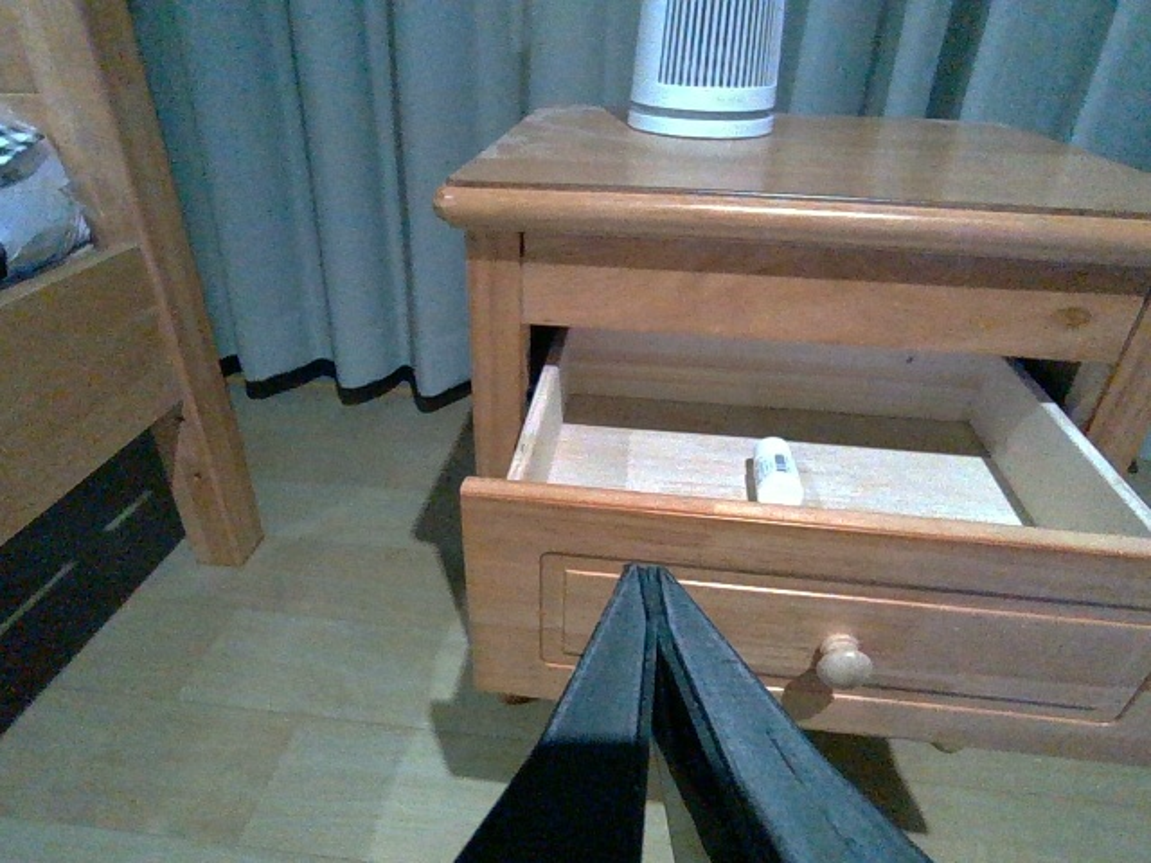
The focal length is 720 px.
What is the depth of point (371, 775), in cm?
61.7
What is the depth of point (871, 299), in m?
0.437
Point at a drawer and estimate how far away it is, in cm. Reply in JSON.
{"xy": [964, 538], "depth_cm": 30.6}
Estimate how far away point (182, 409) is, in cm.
72.8
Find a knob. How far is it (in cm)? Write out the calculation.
Location: (846, 666)
Endpoints: (819, 662), (871, 662)
Size in pixels = 871 - 819 = 52 px
Real size ~ 2.3 cm
Distance from the camera = focal length * real size / size in pixels = 720 * 2.3 / 52 = 31.8 cm
